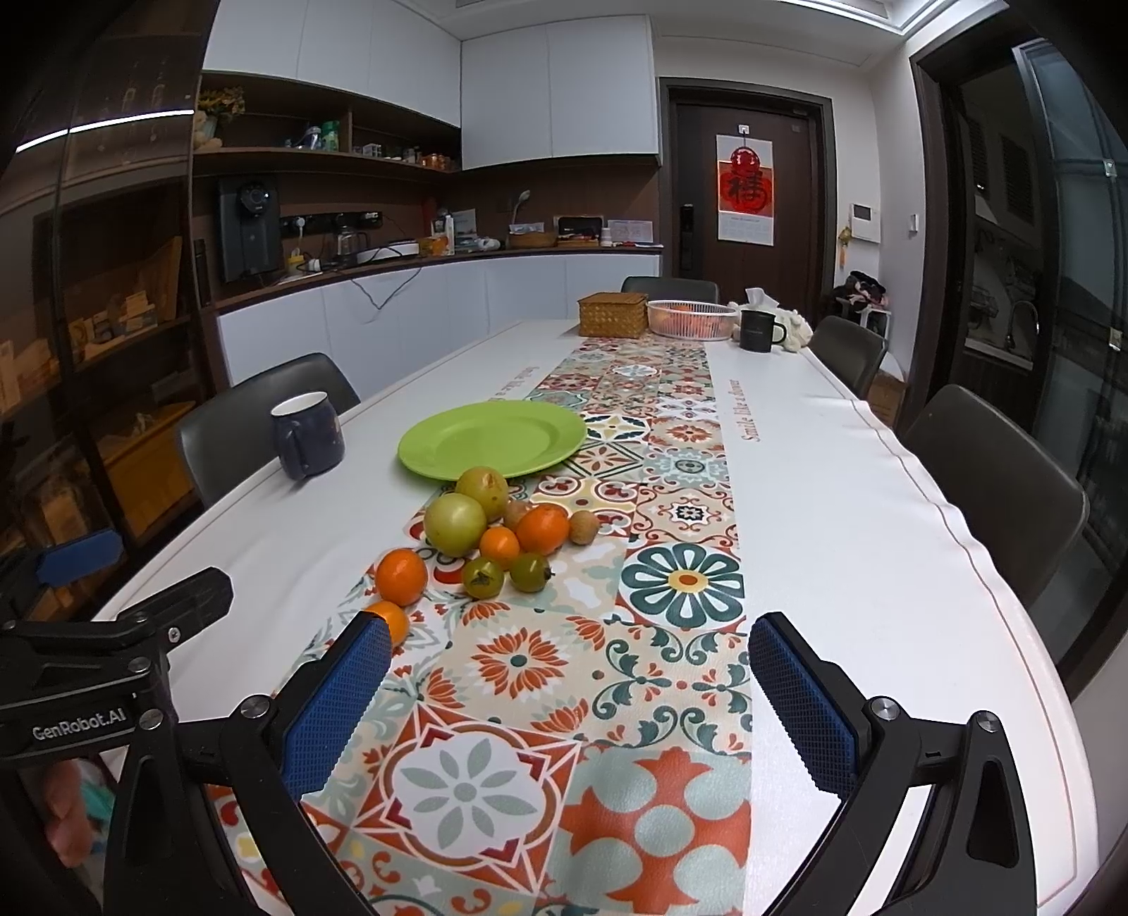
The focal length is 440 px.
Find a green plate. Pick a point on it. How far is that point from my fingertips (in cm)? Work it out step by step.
Where the fingertips would meet: at (573, 605), depth ≈ 12.9 cm
Green plate: at (511, 437), depth ≈ 53.0 cm
Forward = object depth - fingertip depth = 53.0 - 12.9 = 40.1 cm
Right of the fingertips ≈ -7.3 cm
Down from the fingertips ≈ -9.6 cm
Total distance = √(forward² + right² + down²) = √(40.1² + (-7.3)² + (-9.6)²) = 41.9 cm
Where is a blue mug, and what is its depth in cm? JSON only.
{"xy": [307, 428], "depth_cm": 44.2}
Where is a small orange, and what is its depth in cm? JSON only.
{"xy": [401, 573], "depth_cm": 27.8}
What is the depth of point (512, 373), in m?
0.80
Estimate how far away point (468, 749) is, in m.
0.20
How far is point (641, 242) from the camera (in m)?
2.06
